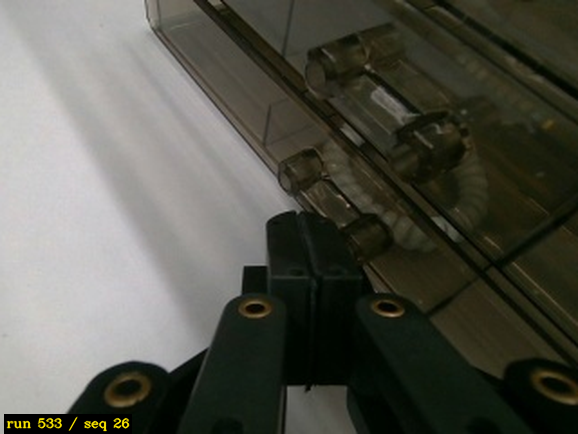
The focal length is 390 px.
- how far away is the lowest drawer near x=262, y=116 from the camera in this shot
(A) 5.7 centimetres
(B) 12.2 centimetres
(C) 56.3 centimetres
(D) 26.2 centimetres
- (B)
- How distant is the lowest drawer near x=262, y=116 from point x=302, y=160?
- 2.4 centimetres
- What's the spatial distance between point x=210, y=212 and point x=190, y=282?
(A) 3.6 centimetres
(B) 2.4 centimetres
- (B)
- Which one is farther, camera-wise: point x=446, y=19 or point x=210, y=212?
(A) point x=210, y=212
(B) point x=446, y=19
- (A)
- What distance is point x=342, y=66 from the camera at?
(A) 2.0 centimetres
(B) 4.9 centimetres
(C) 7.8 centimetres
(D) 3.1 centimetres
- (C)
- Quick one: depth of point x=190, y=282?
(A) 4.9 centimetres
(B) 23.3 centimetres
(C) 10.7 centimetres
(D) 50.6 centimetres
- (C)
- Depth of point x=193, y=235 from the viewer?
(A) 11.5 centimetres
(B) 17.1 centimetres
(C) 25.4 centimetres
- (A)
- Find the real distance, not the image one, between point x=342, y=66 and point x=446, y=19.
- 2.0 centimetres
